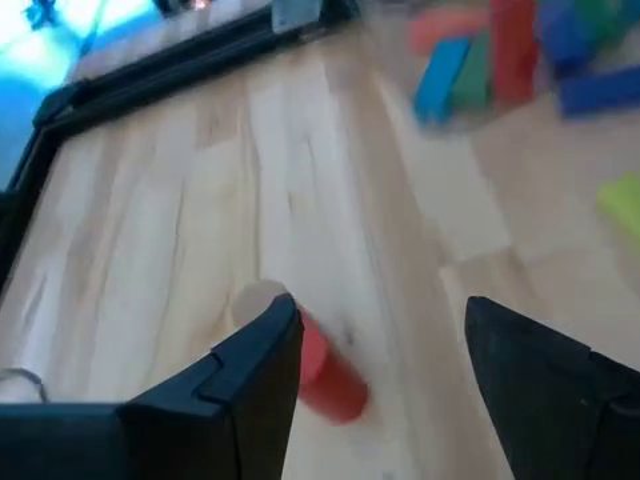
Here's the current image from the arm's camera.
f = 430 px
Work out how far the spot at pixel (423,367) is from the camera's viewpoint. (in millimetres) 219mm.
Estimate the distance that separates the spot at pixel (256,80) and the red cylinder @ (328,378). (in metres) 0.336m.
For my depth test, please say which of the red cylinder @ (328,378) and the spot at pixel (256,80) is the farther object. The spot at pixel (256,80).
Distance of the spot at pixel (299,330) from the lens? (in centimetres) 9.5cm.
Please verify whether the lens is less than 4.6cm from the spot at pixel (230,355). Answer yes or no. No.
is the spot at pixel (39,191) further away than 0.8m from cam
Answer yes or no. No.
